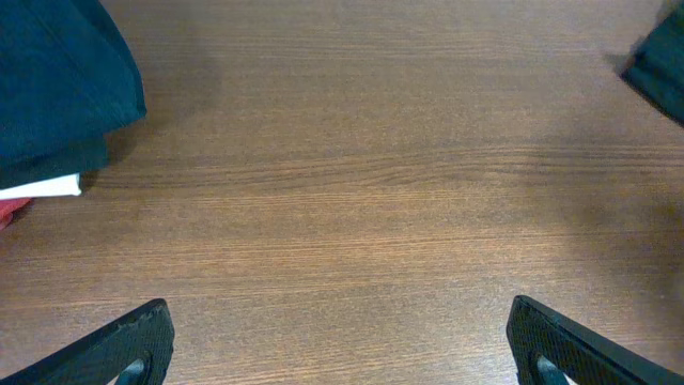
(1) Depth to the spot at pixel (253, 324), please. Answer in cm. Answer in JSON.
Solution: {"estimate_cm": 30.1}
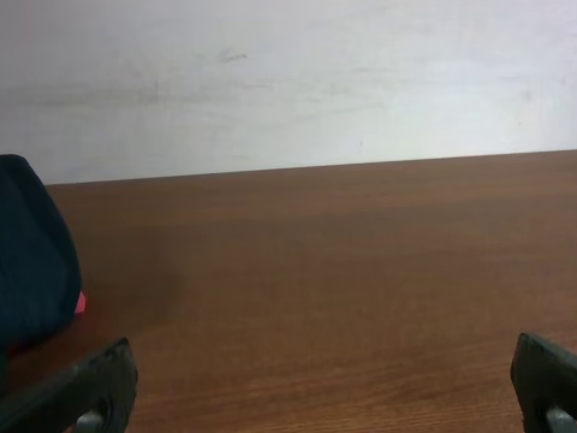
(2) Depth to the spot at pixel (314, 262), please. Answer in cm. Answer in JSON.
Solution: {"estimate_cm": 41.8}
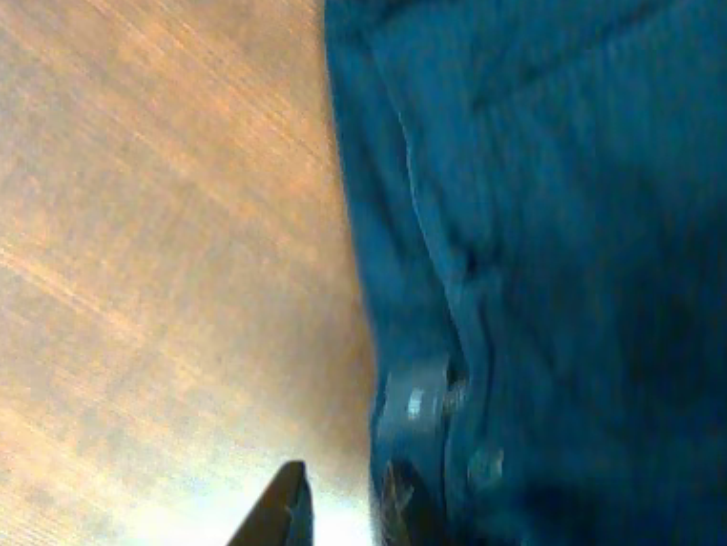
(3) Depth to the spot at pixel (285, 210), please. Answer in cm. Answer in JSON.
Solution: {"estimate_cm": 26.9}
